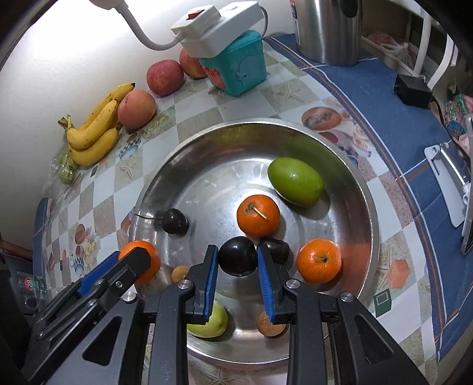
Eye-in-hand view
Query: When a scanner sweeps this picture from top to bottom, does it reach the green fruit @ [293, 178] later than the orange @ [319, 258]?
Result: no
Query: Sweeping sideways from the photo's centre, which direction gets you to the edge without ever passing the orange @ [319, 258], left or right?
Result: left
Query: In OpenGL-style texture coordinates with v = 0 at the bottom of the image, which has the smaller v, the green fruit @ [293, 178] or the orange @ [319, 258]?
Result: the orange
